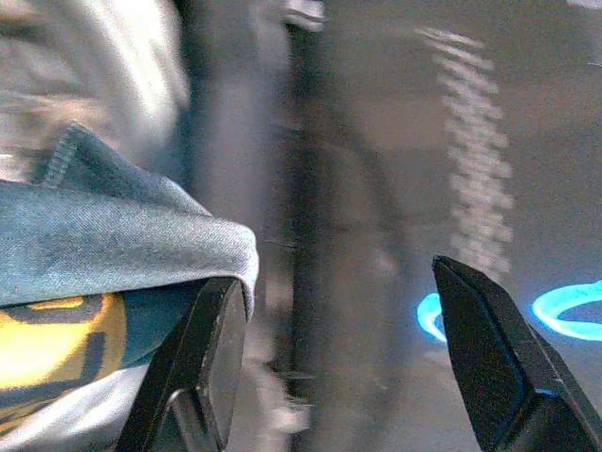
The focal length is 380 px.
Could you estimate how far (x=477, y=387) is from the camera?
84 mm

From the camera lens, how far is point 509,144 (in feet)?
0.961

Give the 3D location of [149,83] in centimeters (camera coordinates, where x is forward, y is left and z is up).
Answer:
(35.7, 14.3, 13.0)

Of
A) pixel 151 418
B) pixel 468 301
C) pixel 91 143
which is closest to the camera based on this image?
pixel 151 418

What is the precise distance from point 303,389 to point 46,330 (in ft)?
0.785

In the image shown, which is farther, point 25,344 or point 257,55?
point 257,55

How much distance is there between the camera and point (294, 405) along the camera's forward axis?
0.284 m

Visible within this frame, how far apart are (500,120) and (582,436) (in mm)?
286

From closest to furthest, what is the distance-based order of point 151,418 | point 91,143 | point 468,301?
point 151,418
point 468,301
point 91,143

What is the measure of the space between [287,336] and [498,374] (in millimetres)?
232

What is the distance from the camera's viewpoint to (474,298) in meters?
0.087

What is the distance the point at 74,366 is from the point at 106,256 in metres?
0.028

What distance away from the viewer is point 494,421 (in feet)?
0.252

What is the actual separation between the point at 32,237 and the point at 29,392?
0.114 feet

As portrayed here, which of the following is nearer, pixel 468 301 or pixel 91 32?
pixel 468 301

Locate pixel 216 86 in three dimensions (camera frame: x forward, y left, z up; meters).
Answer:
(0.342, 0.076, 0.122)

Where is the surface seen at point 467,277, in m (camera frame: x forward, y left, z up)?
(0.094, -0.041, -0.014)

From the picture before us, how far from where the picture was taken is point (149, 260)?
9.2 centimetres

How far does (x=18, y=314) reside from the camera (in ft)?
0.273

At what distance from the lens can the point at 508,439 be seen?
73 mm

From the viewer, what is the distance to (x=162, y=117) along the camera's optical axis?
1.201 feet

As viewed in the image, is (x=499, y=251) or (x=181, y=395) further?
(x=499, y=251)

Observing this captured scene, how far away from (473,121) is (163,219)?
0.282 m
